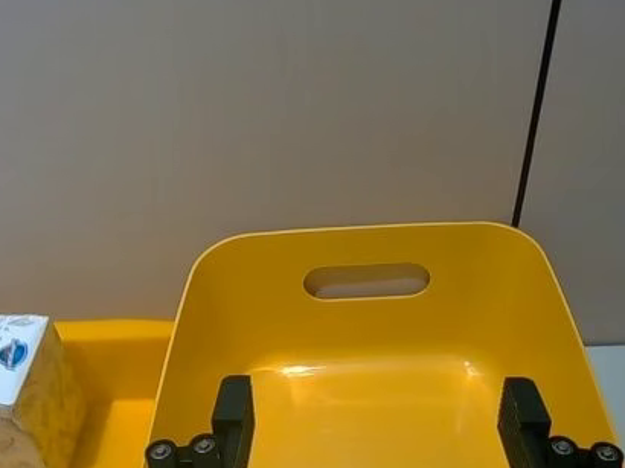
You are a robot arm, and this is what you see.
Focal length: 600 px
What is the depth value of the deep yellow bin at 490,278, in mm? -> ~372 mm
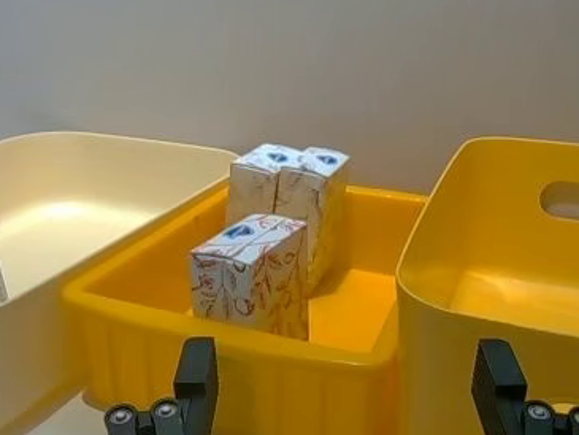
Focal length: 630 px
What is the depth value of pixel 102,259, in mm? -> ~363 mm
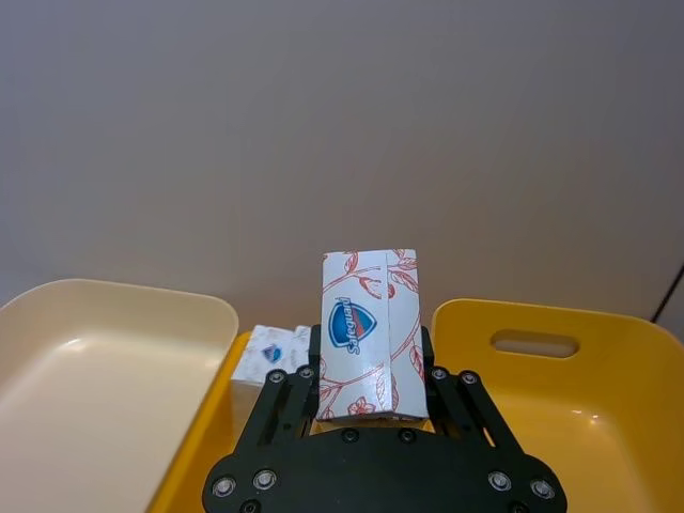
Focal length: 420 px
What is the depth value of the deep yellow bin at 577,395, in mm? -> ~415 mm
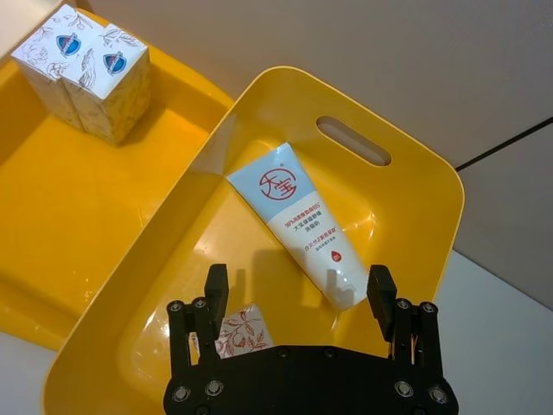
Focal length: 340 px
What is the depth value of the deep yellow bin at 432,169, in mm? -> ~301 mm
